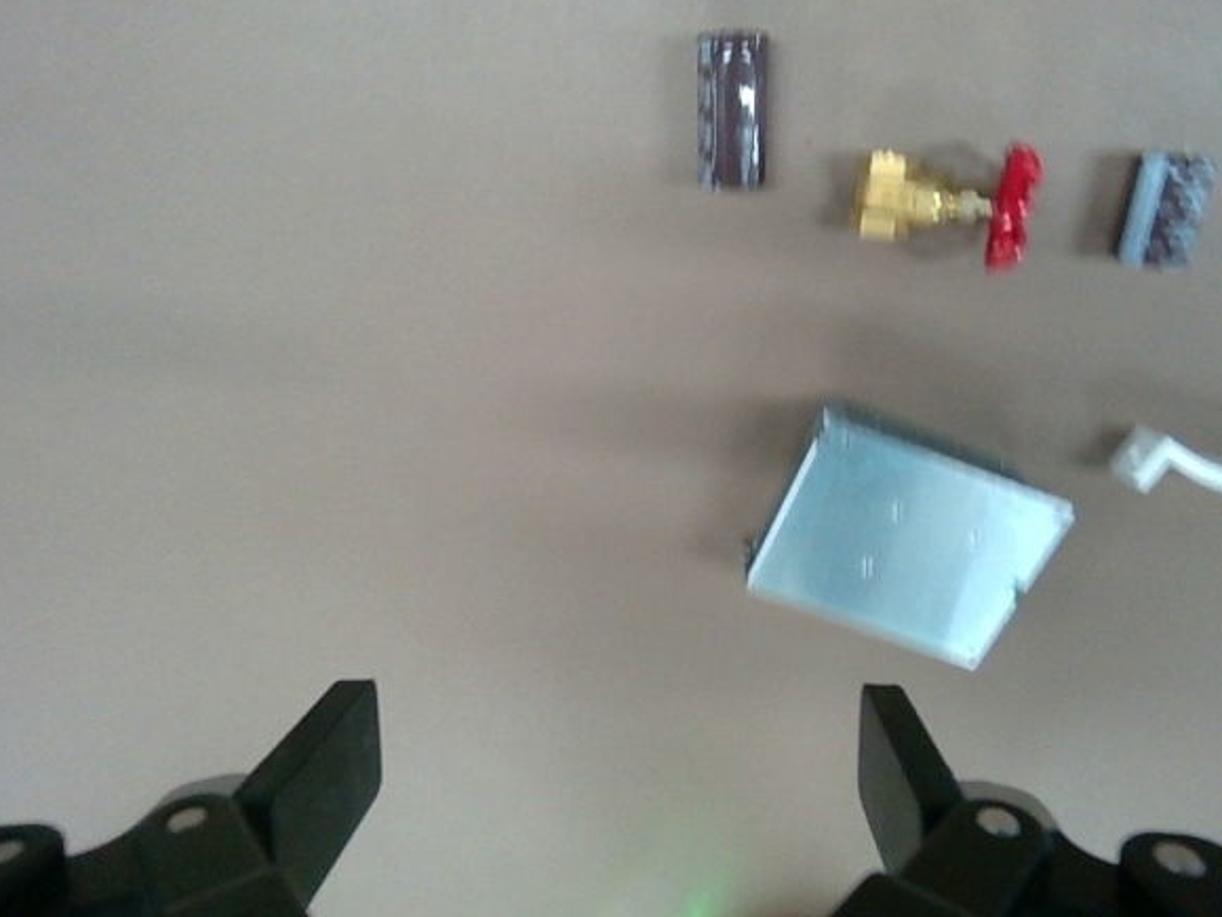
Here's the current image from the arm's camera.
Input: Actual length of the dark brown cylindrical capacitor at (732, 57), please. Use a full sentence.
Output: Measured along its longest side, the dark brown cylindrical capacitor at (732, 57) is about 2.4 inches.
